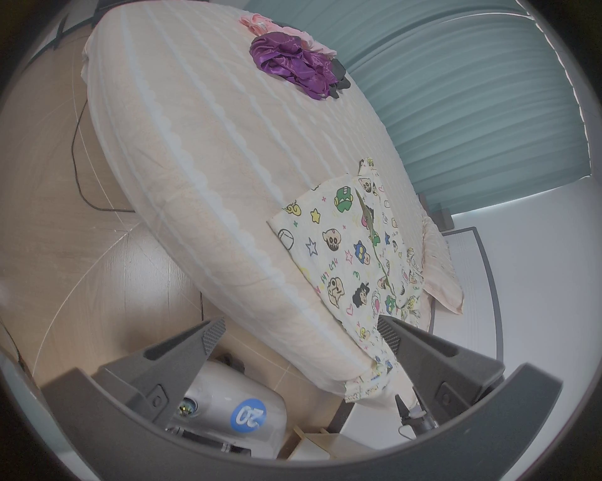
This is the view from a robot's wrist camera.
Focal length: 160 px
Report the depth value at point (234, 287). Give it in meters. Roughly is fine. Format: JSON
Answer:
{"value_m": 0.19}
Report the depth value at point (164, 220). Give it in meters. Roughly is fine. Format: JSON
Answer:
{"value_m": 0.16}
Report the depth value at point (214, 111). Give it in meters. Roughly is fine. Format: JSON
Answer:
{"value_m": 0.17}
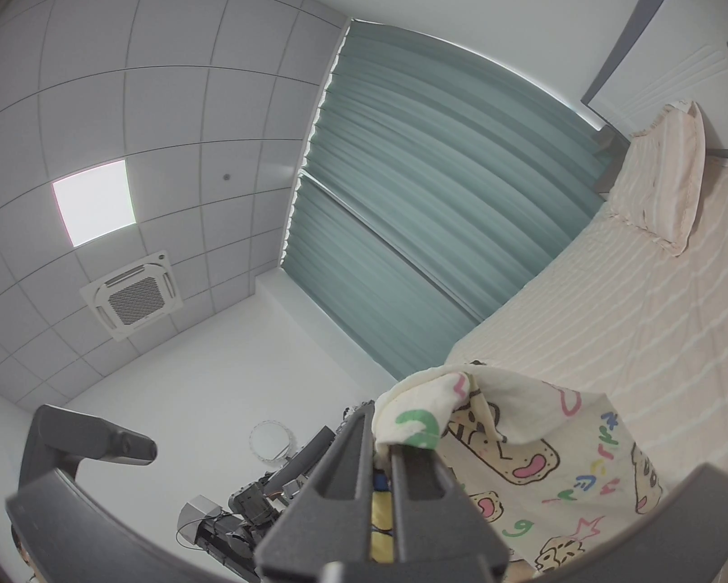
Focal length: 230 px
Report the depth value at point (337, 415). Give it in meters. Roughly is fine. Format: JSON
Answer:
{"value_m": 2.83}
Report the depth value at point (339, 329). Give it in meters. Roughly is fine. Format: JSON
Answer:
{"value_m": 3.27}
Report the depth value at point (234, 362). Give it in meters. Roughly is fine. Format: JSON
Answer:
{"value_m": 2.79}
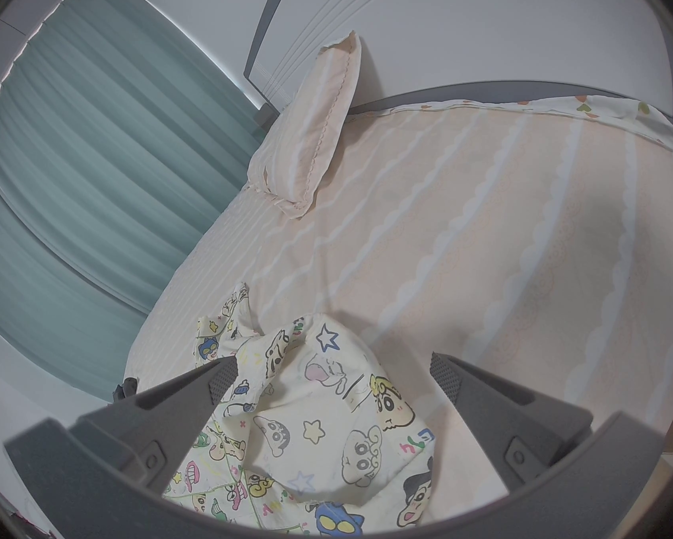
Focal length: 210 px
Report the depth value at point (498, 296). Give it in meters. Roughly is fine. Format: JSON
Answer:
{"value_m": 0.13}
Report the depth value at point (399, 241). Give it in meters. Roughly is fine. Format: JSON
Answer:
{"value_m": 0.22}
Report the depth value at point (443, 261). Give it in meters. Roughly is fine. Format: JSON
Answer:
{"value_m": 0.18}
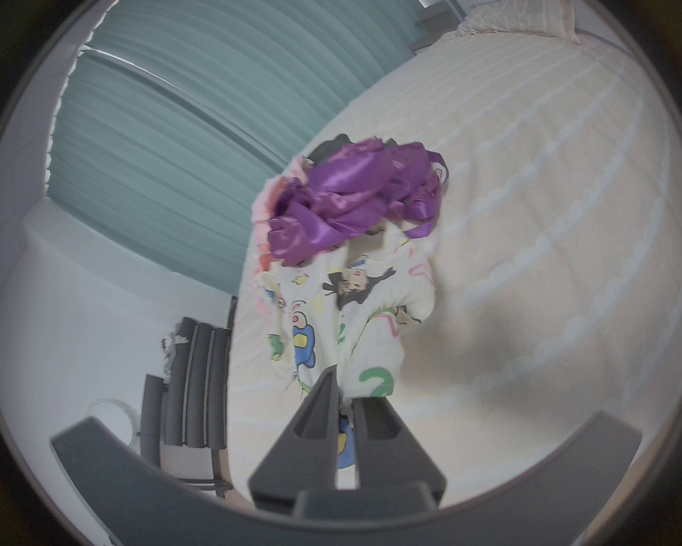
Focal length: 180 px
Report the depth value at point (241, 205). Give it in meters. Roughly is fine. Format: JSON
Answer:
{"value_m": 1.38}
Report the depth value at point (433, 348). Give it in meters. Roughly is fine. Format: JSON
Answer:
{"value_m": 0.15}
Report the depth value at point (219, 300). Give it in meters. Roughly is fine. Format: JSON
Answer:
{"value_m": 1.86}
